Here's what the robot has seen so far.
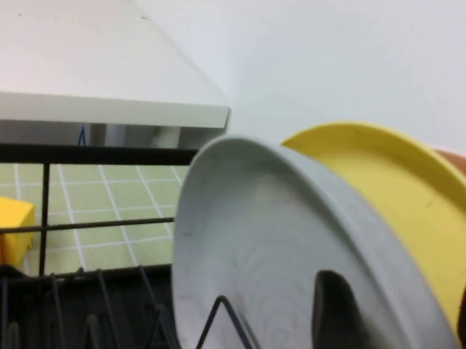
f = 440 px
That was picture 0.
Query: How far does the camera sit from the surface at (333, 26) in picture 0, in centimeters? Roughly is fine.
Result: 43
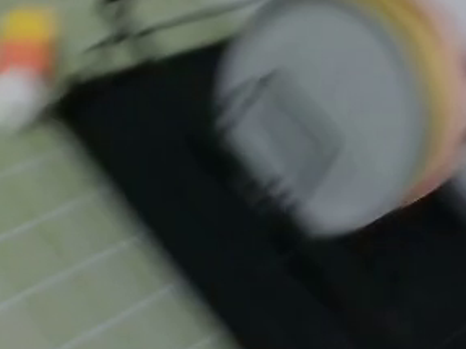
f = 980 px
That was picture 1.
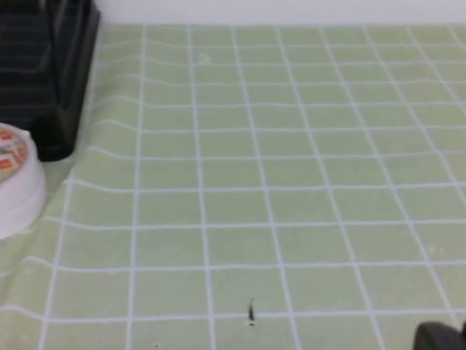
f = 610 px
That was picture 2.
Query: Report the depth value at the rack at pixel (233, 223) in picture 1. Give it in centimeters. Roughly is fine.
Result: 76
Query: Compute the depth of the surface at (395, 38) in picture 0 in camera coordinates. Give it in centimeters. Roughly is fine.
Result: 37
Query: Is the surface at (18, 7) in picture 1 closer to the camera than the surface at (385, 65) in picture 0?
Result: nope
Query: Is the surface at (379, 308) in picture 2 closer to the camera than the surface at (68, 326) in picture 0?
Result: nope
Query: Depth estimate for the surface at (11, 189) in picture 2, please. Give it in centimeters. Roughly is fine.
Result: 40
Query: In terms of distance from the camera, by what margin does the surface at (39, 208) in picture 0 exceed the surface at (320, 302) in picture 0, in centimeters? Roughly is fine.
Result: 31
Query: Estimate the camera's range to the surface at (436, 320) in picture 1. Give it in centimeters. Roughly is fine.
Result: 78
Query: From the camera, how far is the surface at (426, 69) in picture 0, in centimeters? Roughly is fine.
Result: 34
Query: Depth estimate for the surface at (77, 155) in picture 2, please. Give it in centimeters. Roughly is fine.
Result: 49
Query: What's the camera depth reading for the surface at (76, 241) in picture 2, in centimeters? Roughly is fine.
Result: 41
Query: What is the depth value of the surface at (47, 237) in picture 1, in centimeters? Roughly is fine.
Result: 71
